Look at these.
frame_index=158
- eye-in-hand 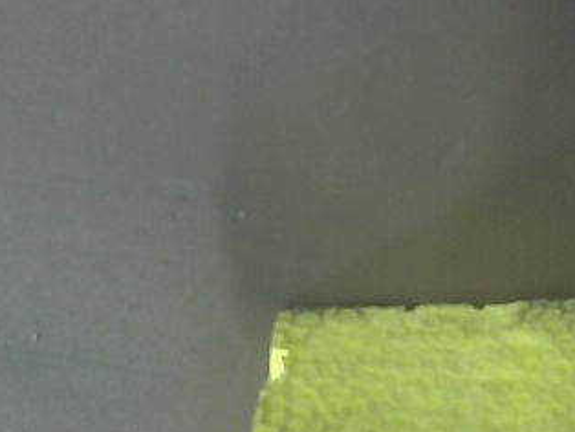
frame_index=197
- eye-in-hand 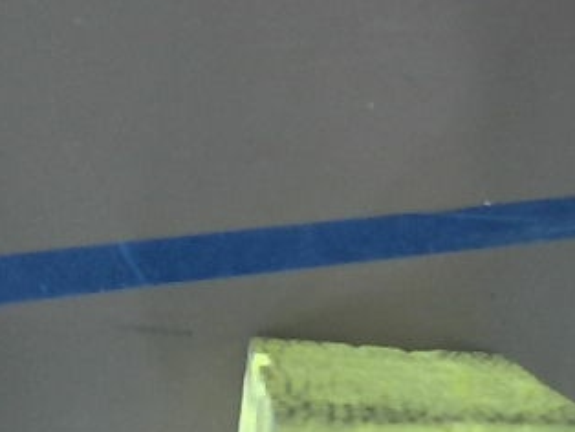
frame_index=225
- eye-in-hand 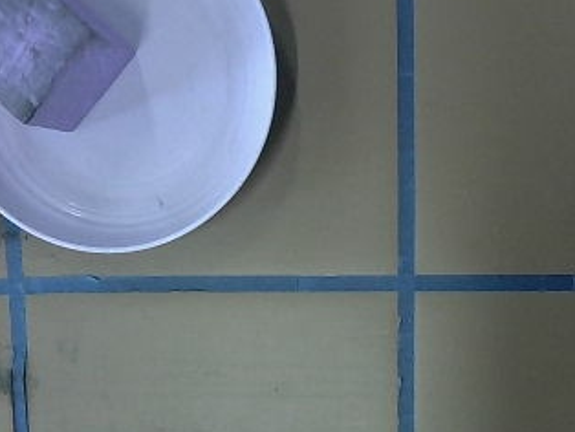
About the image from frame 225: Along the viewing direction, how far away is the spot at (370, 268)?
The photo places the spot at (370, 268) at a depth of 19.7 in.
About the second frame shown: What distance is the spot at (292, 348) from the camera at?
The camera sees the spot at (292, 348) at a depth of 7.1 in.
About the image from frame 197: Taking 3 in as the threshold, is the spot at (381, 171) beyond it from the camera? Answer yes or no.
yes
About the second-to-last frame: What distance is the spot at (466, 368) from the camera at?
The depth of the spot at (466, 368) is 7.0 in.
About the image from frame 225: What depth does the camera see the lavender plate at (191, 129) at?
The z-distance from the camera to the lavender plate at (191, 129) is 20.4 in.
